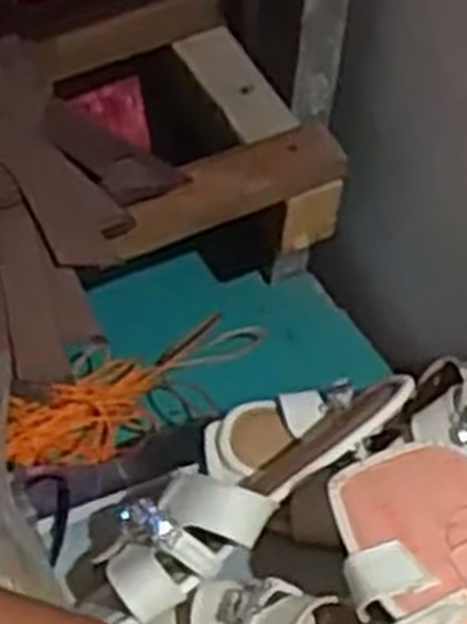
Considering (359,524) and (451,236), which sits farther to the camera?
(451,236)

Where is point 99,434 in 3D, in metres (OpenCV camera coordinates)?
(-0.100, 0.091, 0.829)

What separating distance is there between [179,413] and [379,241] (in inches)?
8.09

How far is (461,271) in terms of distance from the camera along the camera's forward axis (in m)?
0.888

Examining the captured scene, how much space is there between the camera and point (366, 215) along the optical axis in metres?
0.888

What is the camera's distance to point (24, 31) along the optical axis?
0.791 metres

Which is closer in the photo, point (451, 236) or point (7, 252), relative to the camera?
point (7, 252)

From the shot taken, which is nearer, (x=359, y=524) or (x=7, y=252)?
(x=359, y=524)

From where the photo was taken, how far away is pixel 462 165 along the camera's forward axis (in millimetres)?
834

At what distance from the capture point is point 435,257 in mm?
889

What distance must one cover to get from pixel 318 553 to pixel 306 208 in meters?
0.258

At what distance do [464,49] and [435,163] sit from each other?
91 mm

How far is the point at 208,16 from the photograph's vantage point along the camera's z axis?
33.55 inches

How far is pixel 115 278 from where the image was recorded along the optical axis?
0.947 metres

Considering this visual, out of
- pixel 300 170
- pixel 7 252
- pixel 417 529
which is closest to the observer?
pixel 417 529

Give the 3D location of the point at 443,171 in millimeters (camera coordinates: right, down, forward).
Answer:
(150, -99, 845)

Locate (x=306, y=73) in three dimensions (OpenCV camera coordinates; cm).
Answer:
(4.9, -16.1, 80.5)

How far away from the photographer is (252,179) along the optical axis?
0.746 meters

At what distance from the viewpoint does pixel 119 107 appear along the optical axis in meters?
0.949

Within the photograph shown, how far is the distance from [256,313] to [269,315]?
1.1 cm

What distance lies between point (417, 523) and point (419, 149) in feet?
1.299

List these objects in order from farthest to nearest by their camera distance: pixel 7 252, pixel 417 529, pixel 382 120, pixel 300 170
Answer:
pixel 382 120 > pixel 300 170 > pixel 7 252 > pixel 417 529

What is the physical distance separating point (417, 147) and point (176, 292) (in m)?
0.233
